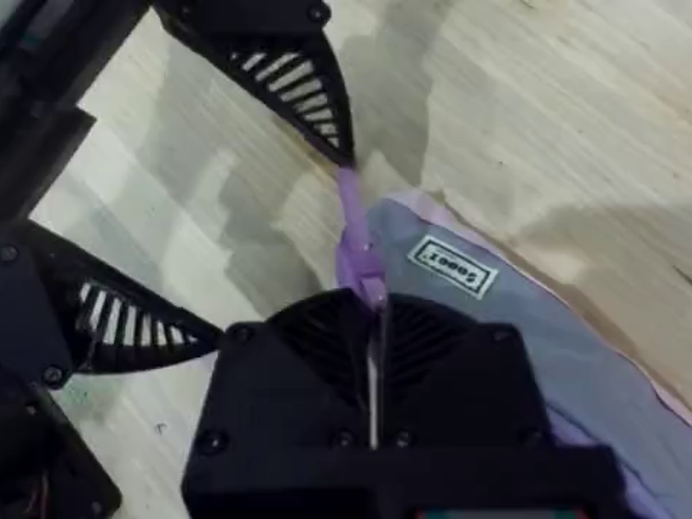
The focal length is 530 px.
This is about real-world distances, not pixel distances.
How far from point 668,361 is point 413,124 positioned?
7.36 inches

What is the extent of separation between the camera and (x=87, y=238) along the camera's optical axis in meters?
0.41

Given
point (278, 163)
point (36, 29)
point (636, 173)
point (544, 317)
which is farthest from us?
point (278, 163)

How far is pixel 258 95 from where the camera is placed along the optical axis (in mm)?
213

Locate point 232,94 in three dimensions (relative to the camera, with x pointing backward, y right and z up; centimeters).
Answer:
(-35.7, -7.6, 11.1)

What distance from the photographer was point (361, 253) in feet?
0.67

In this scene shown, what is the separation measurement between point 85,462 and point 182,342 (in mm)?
249

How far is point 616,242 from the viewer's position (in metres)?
0.27

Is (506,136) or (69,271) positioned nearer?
(69,271)

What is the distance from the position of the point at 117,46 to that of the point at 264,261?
189mm

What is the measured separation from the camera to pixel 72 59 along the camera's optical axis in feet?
0.56

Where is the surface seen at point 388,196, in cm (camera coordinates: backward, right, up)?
(-31.6, 2.6, 3.8)

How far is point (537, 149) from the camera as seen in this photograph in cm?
28.3

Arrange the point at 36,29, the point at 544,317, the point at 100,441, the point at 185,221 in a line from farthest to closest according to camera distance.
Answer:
1. the point at 100,441
2. the point at 185,221
3. the point at 544,317
4. the point at 36,29

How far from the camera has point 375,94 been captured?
0.32m

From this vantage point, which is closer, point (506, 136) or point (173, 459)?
point (506, 136)

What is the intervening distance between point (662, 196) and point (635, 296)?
52 millimetres

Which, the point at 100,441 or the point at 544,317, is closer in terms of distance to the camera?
the point at 544,317

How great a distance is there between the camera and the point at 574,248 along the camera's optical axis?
10.89 inches

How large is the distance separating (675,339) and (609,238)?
2.35 inches

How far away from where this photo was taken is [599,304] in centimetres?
27.3

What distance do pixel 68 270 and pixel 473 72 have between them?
22.7cm

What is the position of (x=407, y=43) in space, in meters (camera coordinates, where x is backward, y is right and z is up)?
(-0.309, 0.036, 0.128)
